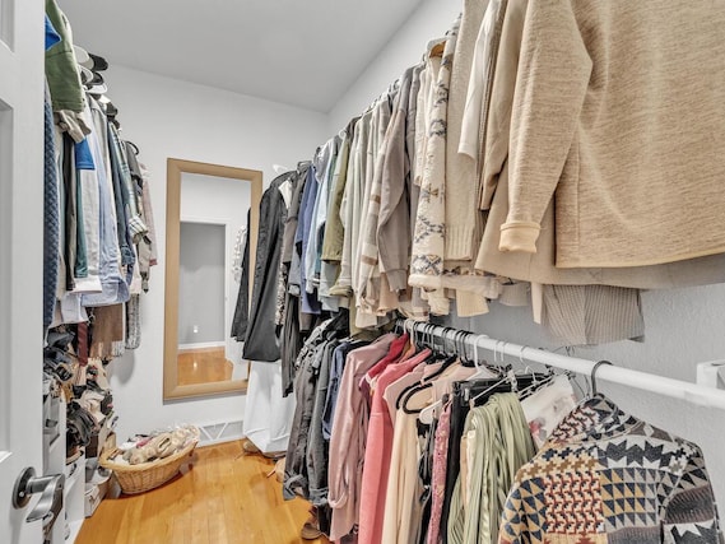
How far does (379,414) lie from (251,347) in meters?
1.26

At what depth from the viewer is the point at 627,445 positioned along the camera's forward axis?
55cm

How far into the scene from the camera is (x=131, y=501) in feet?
5.46

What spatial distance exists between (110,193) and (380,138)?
88cm

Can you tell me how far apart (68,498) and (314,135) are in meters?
2.54

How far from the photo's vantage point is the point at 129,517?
1.55 metres

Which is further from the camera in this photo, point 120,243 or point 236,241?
point 236,241

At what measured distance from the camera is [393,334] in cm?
128

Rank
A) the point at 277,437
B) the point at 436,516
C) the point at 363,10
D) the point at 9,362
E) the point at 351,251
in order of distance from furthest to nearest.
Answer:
the point at 277,437 > the point at 363,10 > the point at 351,251 > the point at 436,516 > the point at 9,362

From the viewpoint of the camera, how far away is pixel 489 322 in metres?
1.18

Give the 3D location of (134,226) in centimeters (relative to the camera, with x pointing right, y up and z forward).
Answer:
(-89, 18, 129)

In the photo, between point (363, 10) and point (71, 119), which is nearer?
point (71, 119)

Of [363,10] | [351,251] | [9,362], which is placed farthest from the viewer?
[363,10]

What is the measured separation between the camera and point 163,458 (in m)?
1.78

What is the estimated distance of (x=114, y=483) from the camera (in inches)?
68.6

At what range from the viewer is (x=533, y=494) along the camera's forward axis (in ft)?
1.85

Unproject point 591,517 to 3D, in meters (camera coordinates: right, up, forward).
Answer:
(0.35, -0.38, 0.54)

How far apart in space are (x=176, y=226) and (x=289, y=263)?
102 cm

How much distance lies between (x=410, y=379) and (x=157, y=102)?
7.60 feet

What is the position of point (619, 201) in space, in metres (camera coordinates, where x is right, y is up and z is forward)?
(0.40, 0.11, 0.55)

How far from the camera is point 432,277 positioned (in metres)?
0.72

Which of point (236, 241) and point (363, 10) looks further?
point (236, 241)

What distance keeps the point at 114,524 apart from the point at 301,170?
1872mm
